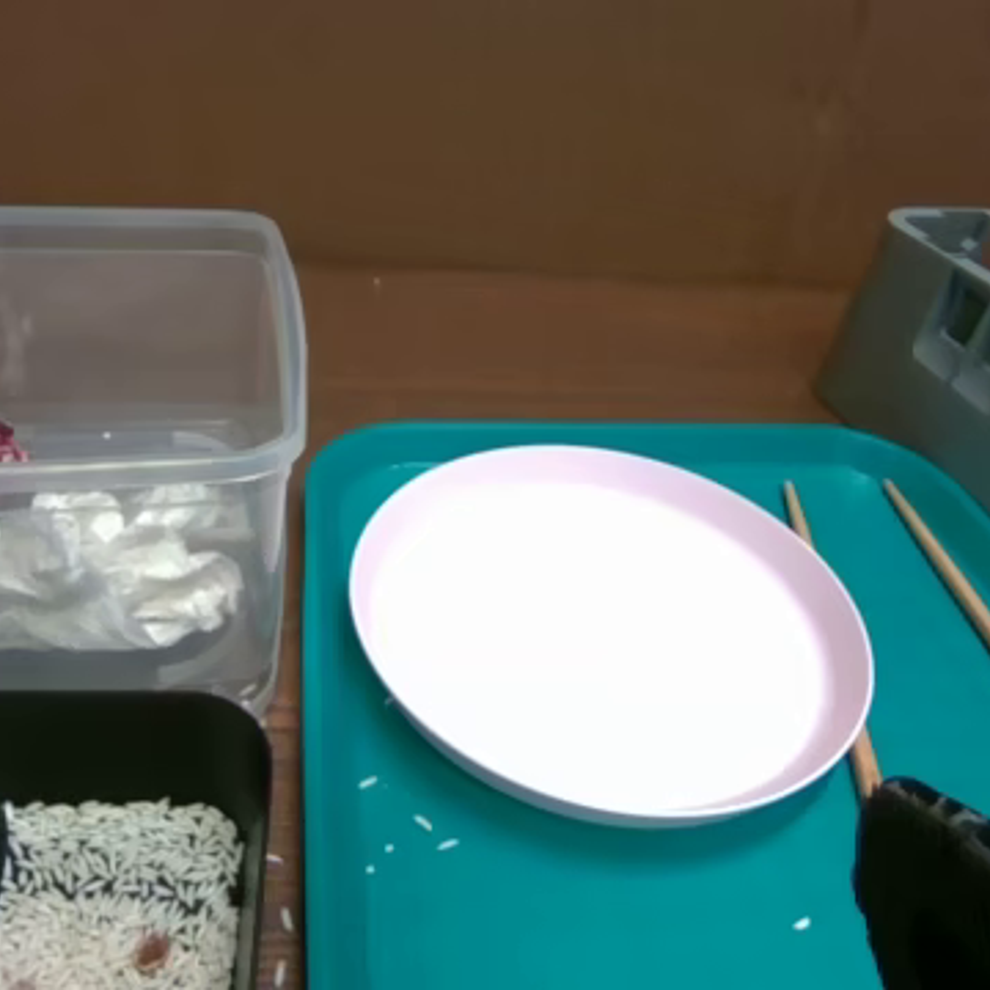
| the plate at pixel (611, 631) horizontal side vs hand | right |
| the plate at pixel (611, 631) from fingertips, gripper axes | right by 6.6 cm, then down by 11.9 cm, then forward by 20.7 cm |
